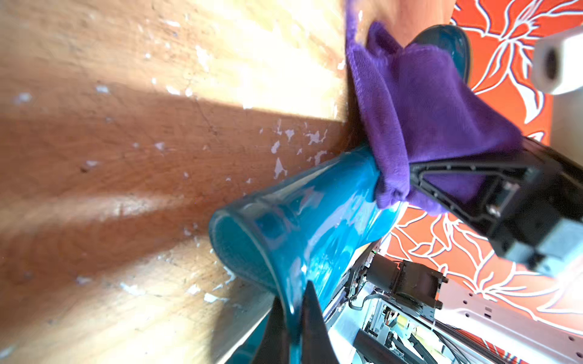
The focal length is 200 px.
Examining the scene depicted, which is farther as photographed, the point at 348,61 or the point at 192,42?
the point at 348,61

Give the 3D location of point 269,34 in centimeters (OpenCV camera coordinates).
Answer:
(-1.3, -6.9, 10.6)

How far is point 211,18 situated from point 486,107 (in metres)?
0.21

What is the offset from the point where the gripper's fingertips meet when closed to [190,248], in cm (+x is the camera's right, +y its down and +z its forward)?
(-5.2, -1.6, 0.7)

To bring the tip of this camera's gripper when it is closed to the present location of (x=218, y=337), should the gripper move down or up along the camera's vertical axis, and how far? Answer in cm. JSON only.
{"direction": "down", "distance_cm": 5.1}

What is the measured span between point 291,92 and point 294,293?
10.7cm

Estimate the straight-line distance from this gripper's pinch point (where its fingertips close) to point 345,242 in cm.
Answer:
6.4

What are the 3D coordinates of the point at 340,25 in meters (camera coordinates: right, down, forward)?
(0.034, -0.105, 0.152)

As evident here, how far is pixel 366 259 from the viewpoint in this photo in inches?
17.83

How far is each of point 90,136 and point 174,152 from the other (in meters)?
0.03

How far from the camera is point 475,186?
174mm

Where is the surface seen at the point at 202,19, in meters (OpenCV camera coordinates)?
(-0.036, -0.057, 0.080)

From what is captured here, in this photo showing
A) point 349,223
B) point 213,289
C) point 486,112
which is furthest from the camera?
point 486,112

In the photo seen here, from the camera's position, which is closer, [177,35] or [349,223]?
[177,35]

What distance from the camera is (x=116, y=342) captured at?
86 mm

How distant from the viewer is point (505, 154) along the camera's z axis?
160mm

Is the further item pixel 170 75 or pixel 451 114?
pixel 451 114

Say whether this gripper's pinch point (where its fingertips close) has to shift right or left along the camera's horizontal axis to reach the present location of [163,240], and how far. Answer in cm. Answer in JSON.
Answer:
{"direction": "left", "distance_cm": 5.8}

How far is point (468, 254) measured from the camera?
0.61 metres

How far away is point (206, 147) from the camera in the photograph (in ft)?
0.31

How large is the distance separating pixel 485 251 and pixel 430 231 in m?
0.14

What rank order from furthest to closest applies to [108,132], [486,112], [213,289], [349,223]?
1. [486,112]
2. [349,223]
3. [213,289]
4. [108,132]

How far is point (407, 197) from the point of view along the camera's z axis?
20.9 cm

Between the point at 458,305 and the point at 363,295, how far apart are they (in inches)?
7.04

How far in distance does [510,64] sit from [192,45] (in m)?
0.79

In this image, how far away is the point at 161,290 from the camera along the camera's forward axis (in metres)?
0.10

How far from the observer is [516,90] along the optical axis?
529 mm
